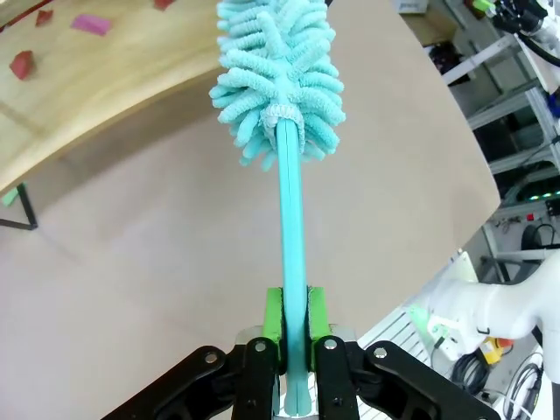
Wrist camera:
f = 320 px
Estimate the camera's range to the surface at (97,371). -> The depth is 352 mm.
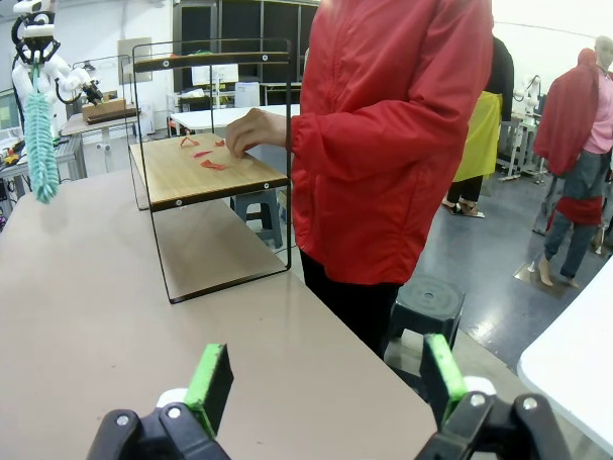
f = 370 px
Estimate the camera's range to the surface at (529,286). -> The depth is 1999 mm.
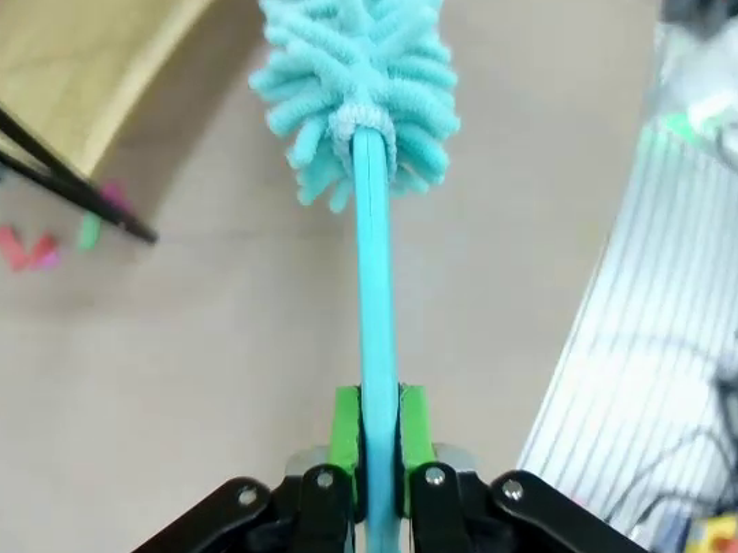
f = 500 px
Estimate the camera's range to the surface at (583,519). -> The depth is 88 mm.
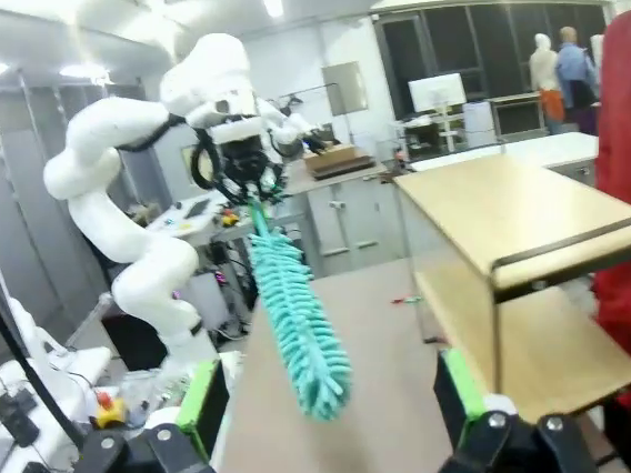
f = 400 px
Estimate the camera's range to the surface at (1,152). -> The depth is 2704 mm.
